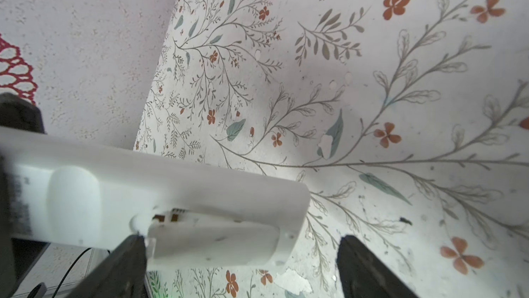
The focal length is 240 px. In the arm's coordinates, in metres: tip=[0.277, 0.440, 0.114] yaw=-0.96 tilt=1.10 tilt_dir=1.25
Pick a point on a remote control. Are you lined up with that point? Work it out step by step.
Remote control: pixel (163, 197)
Spot straight below the gripper: (277, 242)
Error right in the picture ≈ -0.023 m
Error up in the picture ≈ 0.018 m
Picture right, in the arm's axes = (cos(yaw), sin(yaw)) = (cos(-0.96), sin(-0.96)) = (0.574, -0.819)
Picture up, in the arm's axes = (-sin(yaw), cos(yaw)) = (0.819, 0.574)
Move = error right × picture right + error up × picture up = -0.023 × (0.574, -0.819) + 0.018 × (0.819, 0.574) = (0.002, 0.029) m
Target = tip + move = (0.277, 0.440) + (0.002, 0.029) = (0.279, 0.469) m
Length of the move = √(0.002² + 0.029²) = 0.029 m
Lined up (within 0.02 m)? 0.029 ≥ 0.02, so no
